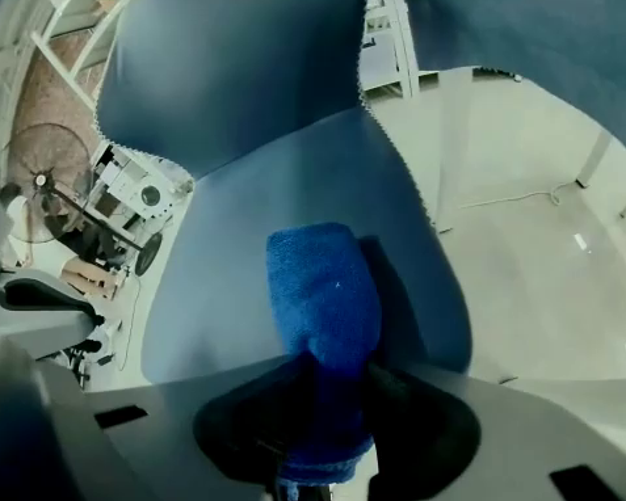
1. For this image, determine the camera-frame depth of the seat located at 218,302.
It's about 223 mm away.
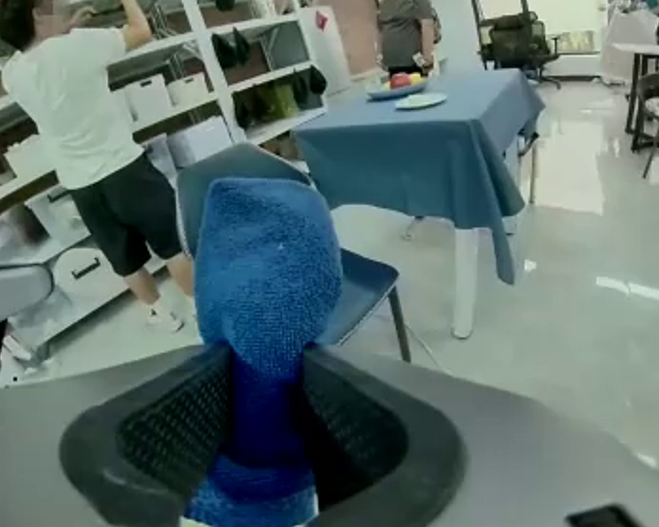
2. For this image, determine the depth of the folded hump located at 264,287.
It's about 106 mm away.
